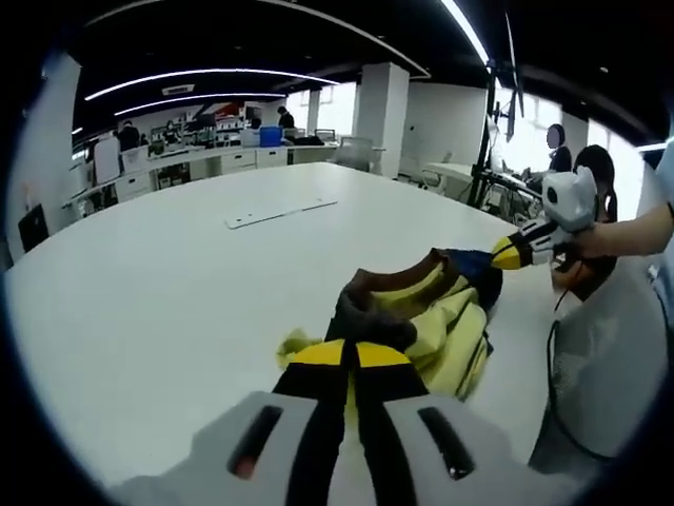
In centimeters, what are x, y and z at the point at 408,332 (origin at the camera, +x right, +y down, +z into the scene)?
(4.0, 5.5, 13.4)

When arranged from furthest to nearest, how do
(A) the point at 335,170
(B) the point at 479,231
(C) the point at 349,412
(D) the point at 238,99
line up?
(D) the point at 238,99, (A) the point at 335,170, (B) the point at 479,231, (C) the point at 349,412

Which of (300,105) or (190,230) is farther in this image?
(300,105)

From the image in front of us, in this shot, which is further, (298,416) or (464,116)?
(464,116)

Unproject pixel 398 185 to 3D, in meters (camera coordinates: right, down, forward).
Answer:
(0.212, -0.257, 0.872)

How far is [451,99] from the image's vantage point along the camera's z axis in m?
3.62

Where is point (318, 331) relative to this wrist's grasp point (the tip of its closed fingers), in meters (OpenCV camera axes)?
(-0.027, 0.038, 0.096)

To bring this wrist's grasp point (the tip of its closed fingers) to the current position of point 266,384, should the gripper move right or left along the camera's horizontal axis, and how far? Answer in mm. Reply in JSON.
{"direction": "left", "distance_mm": 67}

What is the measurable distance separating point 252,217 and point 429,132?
16.252 ft

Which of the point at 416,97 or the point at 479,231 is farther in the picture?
the point at 416,97

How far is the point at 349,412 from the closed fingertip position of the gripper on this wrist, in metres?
0.08

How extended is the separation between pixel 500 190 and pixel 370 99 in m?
3.36

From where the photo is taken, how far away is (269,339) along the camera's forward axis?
0.664 ft

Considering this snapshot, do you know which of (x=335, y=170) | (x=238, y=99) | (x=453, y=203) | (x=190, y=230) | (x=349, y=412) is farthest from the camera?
(x=238, y=99)

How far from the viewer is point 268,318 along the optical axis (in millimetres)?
228

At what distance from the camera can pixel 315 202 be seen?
0.57 meters

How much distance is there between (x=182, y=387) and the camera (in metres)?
0.13

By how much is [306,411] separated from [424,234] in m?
0.45

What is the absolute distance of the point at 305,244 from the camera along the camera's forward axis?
382mm

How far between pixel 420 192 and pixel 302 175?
1.578 feet

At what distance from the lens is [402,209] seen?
0.59 metres

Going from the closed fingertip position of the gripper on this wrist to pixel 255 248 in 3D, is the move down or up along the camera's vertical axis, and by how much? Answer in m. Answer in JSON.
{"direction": "up", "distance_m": 0.049}

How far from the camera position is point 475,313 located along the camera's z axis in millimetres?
191

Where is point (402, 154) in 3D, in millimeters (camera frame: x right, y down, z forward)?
(1317, -2195, 4807)

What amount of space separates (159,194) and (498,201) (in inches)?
98.05

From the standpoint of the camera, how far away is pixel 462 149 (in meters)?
3.87

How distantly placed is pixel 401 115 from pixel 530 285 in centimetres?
461.2
